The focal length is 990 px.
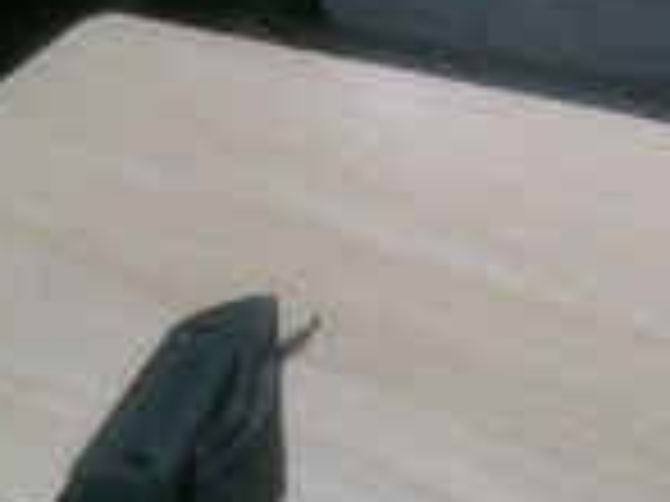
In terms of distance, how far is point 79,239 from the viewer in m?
0.516

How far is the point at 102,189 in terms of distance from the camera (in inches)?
21.36

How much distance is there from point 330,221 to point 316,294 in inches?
1.84

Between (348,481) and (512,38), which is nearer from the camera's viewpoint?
(348,481)

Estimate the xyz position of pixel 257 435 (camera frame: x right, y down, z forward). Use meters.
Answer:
(-0.006, 0.016, 0.084)

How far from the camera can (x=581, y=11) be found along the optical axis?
164.5 cm

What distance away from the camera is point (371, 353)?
405mm

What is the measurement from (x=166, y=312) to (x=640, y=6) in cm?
134.6

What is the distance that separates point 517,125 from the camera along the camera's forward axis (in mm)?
485

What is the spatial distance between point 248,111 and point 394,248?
153mm

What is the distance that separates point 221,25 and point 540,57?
518mm

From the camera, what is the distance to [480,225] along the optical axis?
44.1 cm

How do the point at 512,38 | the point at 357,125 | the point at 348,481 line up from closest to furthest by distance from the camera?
the point at 348,481 < the point at 357,125 < the point at 512,38

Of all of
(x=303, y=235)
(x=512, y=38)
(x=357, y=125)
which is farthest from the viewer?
(x=512, y=38)

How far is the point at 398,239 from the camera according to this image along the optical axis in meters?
0.449

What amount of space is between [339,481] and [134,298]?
0.155 meters

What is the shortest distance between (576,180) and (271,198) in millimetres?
150

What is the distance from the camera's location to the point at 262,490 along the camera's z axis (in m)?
0.086

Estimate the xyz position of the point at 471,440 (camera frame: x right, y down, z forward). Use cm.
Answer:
(5.1, 7.0, 36.0)

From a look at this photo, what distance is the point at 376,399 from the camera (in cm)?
38.7

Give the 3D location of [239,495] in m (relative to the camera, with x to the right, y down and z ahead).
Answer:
(-0.007, 0.019, 0.079)

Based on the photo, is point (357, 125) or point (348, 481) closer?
point (348, 481)
